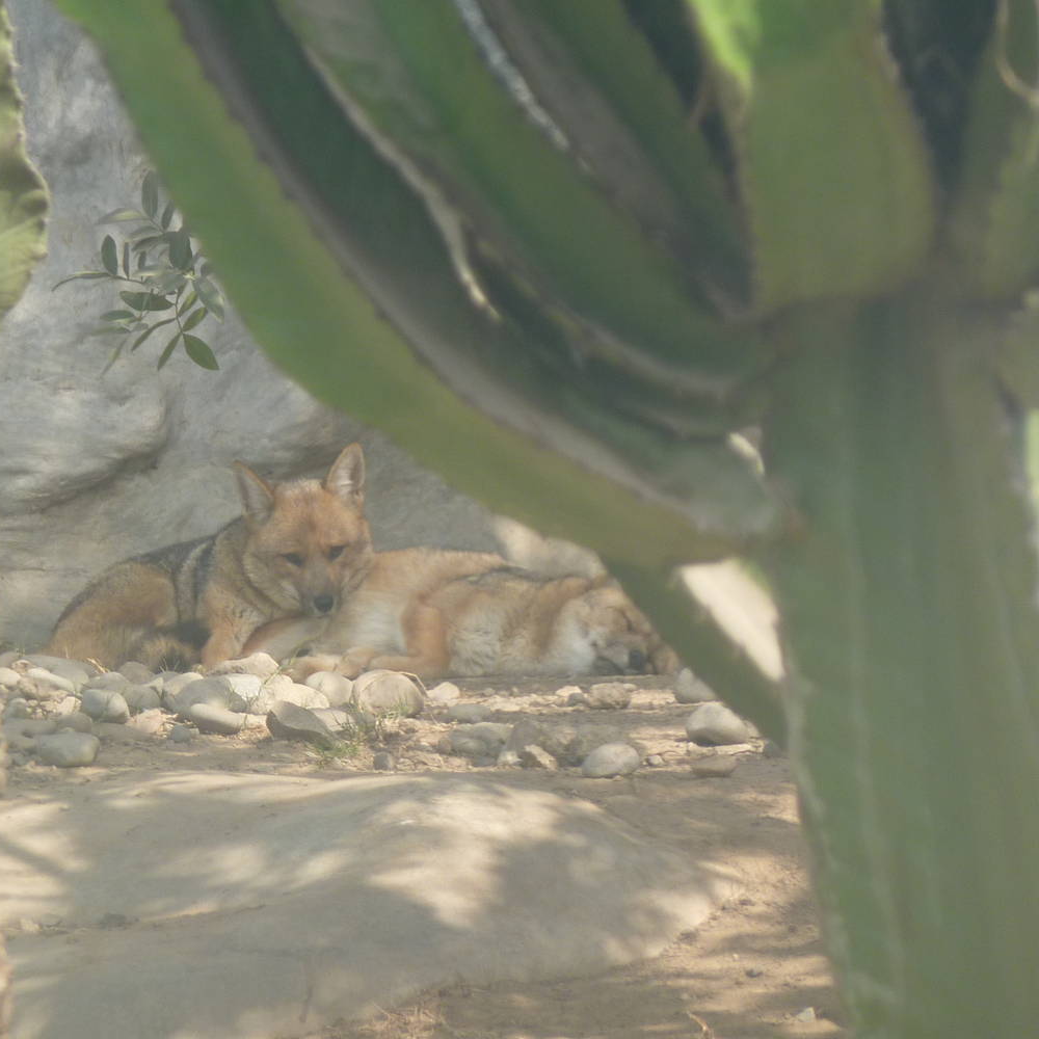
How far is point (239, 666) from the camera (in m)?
15.454
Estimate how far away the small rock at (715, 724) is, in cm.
1487.9
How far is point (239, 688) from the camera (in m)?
15.228
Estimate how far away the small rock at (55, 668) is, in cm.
1539.7
